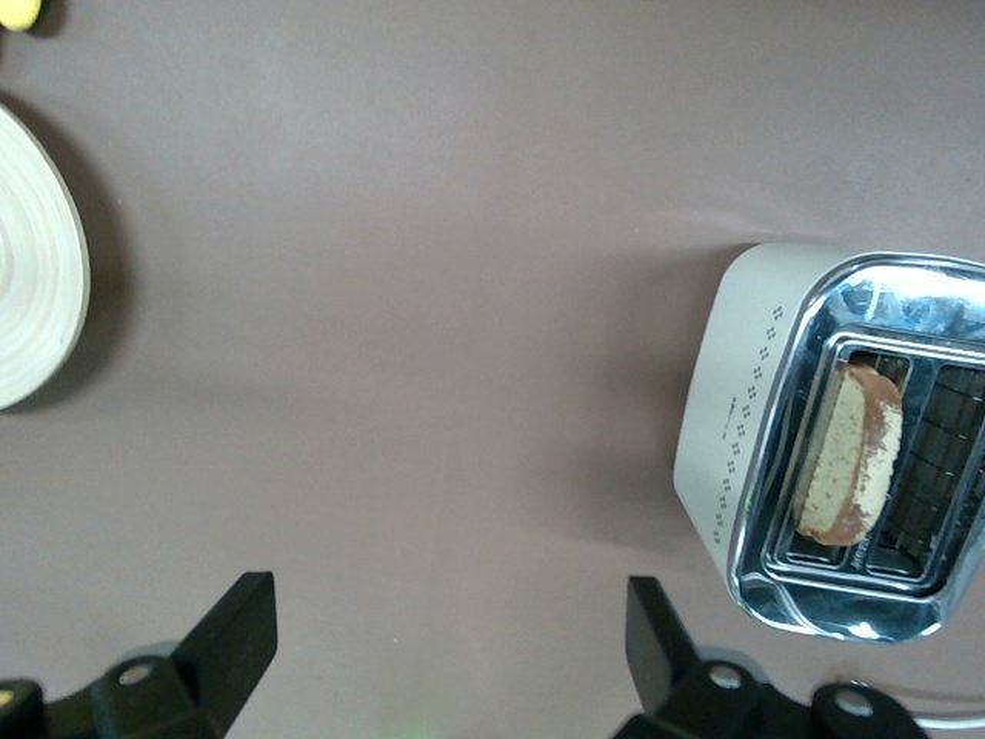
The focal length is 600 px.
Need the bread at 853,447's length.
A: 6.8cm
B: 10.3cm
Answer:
B: 10.3cm
